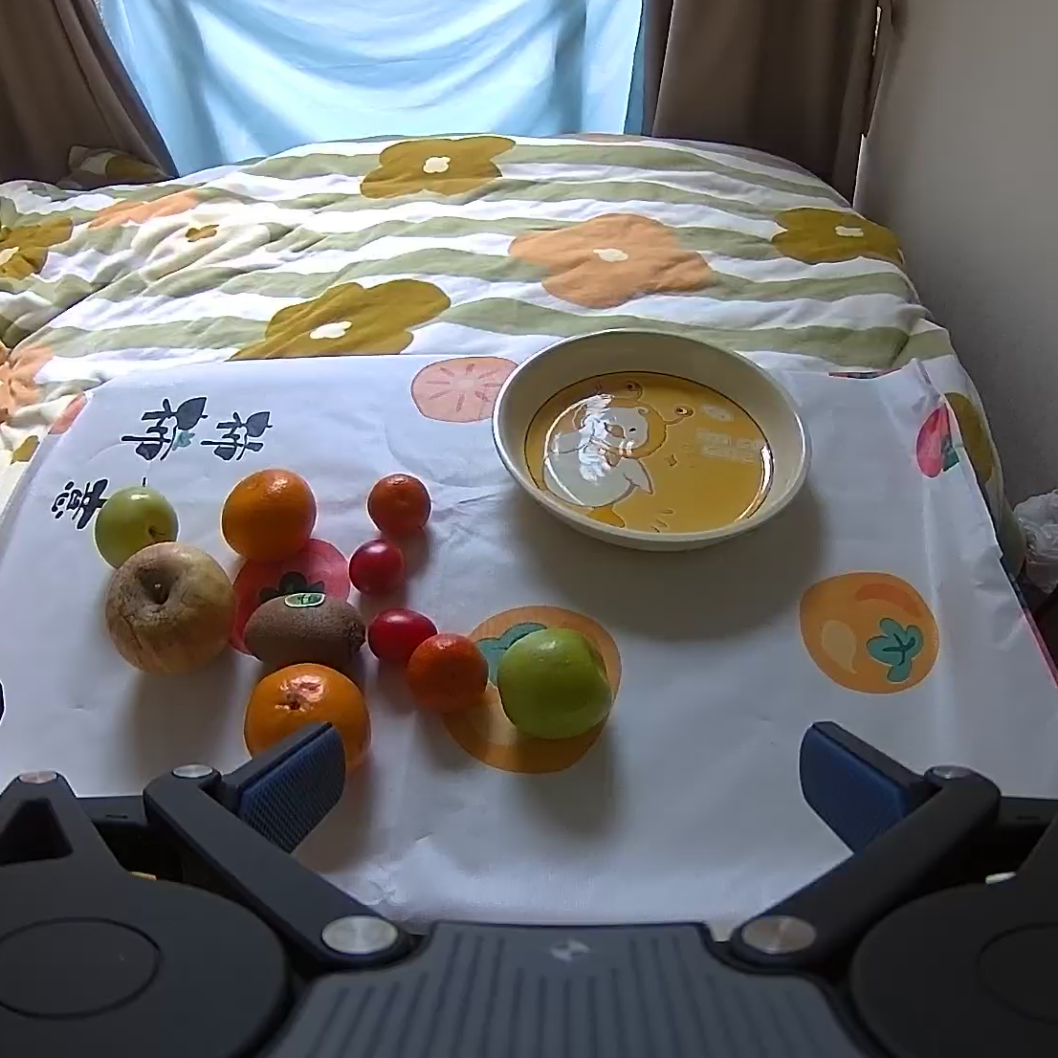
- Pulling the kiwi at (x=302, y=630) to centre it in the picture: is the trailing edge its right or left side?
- left
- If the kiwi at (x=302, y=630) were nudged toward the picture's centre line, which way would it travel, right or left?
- right
